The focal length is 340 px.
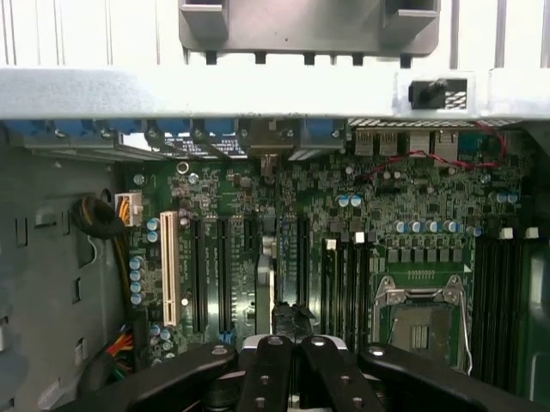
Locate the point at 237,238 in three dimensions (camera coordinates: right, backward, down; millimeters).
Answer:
(-29, -264, 22)

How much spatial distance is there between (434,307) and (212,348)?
22.8 centimetres

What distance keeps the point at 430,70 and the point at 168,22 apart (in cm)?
23.2

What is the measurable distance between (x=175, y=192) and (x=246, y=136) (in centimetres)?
12.5

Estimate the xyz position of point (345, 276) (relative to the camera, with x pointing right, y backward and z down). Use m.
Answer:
(0.056, -0.267, 0.053)

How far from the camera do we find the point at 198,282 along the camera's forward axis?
0.868ft

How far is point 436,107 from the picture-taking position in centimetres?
11.3

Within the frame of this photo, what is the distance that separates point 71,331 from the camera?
199 mm

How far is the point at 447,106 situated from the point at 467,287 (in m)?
0.212

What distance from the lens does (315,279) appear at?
0.267m

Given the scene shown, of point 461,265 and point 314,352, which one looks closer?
point 314,352

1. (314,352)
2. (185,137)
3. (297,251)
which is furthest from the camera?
(297,251)

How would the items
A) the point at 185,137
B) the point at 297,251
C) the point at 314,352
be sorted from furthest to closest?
1. the point at 297,251
2. the point at 185,137
3. the point at 314,352

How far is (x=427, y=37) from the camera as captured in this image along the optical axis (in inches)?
10.70

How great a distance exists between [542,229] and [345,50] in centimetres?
20.9

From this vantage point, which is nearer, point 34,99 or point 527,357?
point 34,99

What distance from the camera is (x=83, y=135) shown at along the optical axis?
0.147 metres

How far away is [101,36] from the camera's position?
10.57 inches

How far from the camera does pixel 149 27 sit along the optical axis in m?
0.269

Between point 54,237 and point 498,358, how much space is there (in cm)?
33.7

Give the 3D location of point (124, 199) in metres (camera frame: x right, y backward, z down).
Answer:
(-0.105, -0.235, -0.007)

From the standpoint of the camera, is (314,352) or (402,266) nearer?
(314,352)

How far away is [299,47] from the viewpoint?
0.882 ft
